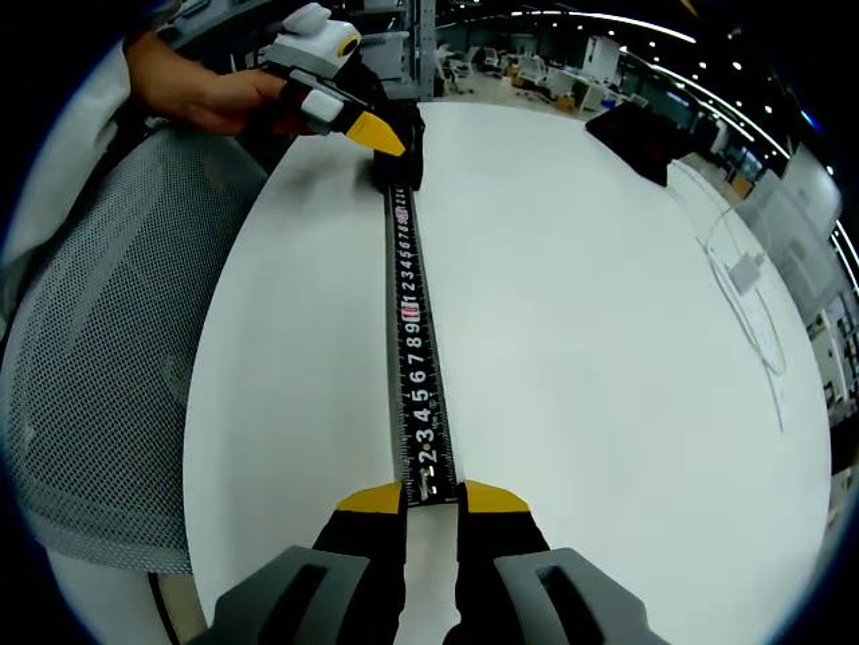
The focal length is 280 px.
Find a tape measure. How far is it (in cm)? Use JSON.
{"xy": [427, 464], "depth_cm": 11.3}
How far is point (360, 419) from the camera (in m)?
0.142
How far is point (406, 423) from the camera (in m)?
0.127
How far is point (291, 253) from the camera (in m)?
0.199
